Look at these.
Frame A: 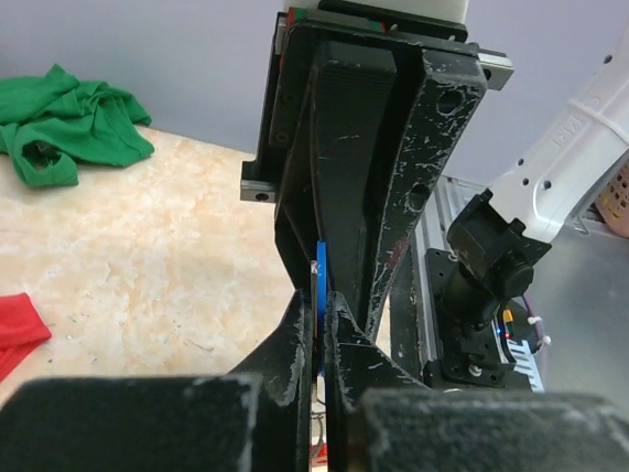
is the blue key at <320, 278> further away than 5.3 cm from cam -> Yes
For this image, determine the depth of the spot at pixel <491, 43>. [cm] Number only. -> 61.5
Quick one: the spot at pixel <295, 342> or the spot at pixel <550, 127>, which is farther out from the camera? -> spot at pixel <550, 127>
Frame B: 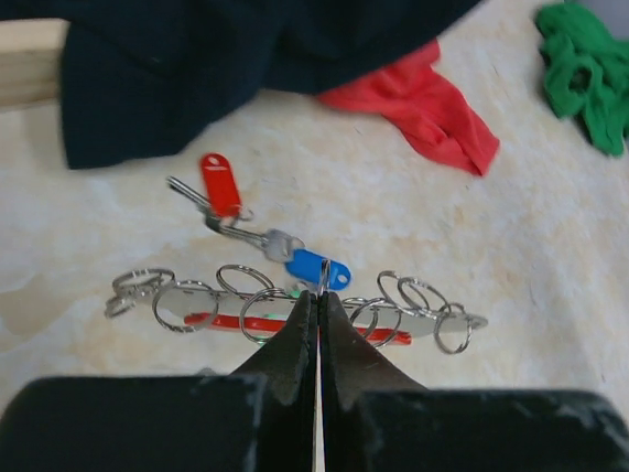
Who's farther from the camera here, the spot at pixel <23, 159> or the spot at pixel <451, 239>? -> spot at pixel <451, 239>
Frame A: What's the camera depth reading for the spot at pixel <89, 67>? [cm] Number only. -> 69.3
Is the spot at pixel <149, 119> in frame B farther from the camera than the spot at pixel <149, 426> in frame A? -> Yes
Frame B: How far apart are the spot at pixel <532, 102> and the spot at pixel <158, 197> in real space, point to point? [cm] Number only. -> 49.8
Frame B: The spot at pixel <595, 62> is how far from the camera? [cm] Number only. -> 54.7
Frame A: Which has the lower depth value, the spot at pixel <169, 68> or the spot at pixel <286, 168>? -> spot at pixel <286, 168>
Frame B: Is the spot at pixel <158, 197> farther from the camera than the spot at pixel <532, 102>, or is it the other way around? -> spot at pixel <532, 102>
